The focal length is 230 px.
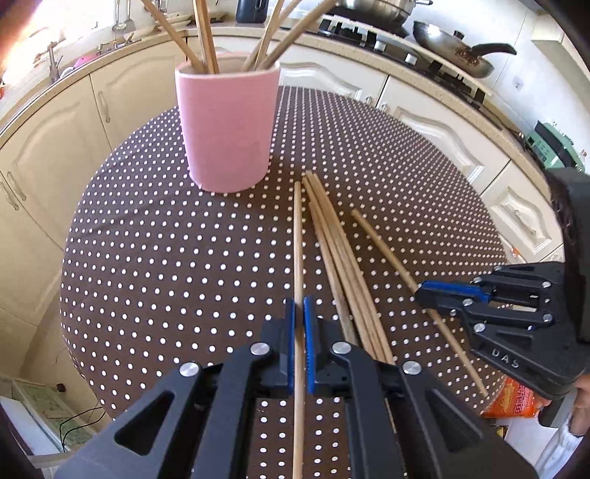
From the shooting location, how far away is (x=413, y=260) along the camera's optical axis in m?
0.20

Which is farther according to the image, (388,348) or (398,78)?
(398,78)

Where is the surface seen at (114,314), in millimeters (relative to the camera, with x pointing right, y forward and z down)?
(-143, 130, 53)

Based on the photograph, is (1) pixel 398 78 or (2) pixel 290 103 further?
(1) pixel 398 78

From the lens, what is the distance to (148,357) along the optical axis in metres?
0.12

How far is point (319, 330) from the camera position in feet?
0.30

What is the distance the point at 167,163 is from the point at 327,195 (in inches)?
7.03

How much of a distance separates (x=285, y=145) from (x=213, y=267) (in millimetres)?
171

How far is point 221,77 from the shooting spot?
0.385 feet

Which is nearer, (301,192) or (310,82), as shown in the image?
(301,192)

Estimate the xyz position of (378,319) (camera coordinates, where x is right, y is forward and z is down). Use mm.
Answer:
(63, 161, 56)

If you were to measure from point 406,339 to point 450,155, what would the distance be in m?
0.60

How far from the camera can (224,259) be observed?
0.560 ft

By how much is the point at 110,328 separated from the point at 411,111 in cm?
72.4

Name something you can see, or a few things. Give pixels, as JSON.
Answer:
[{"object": "orange bag", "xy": [516, 401]}, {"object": "stove", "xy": [368, 37]}]

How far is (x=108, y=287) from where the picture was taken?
0.450 ft

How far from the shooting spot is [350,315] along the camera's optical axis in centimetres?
16.7

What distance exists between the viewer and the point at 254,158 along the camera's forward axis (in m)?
0.19
